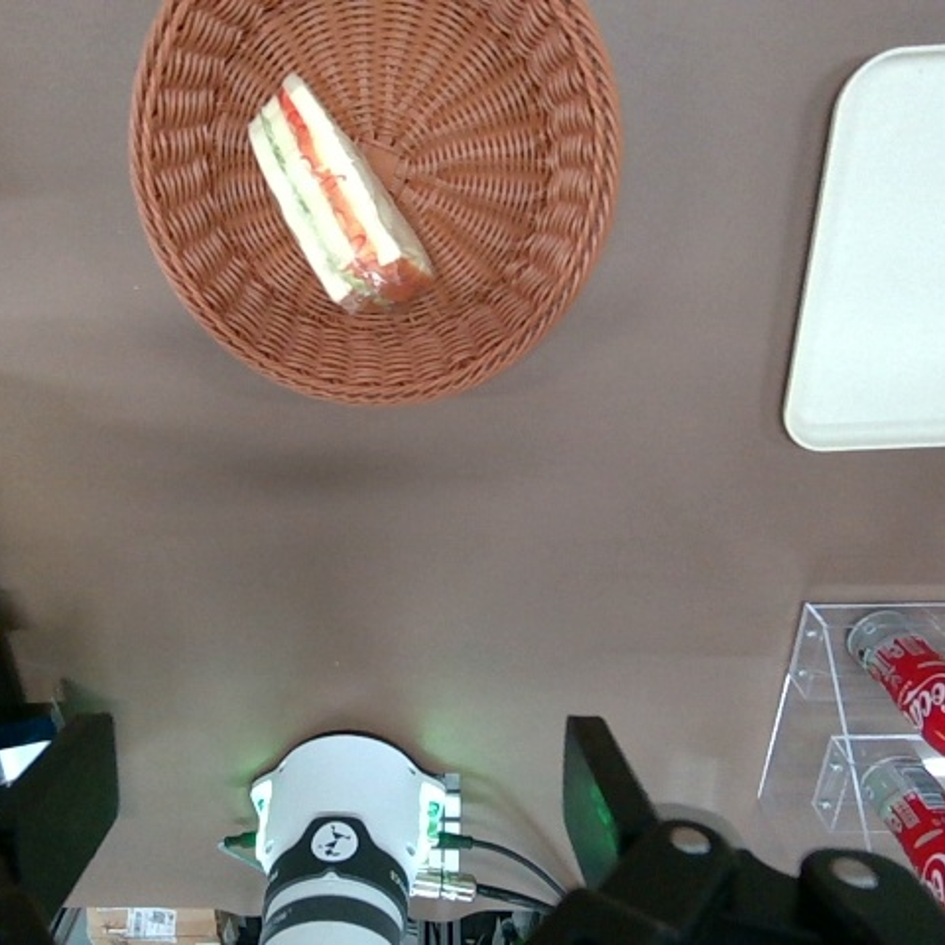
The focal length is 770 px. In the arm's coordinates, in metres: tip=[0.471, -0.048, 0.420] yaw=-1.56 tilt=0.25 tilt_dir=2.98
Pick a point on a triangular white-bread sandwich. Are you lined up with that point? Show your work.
Triangular white-bread sandwich: pixel (369, 260)
Spot straight below the gripper: (405, 325)
Error right in the picture ≈ -0.015 m
Error up in the picture ≈ 0.058 m
Picture right, in the arm's axes = (cos(yaw), sin(yaw)) = (cos(-1.56), sin(-1.56)) = (0.011, -1.000)
Picture up, in the arm's axes = (-sin(yaw), cos(yaw)) = (1.000, 0.011)
Move = error right × picture right + error up × picture up = -0.015 × (0.011, -1.000) + 0.058 × (1.000, 0.011) = (0.058, 0.016) m
New position = tip + move = (0.471, -0.048) + (0.058, 0.016) = (0.529, -0.032) m
Distance to move = √(0.058² + 0.016²) = 0.060 m
Lined up (within 0.02 m)? 0.060 ≥ 0.02, so no
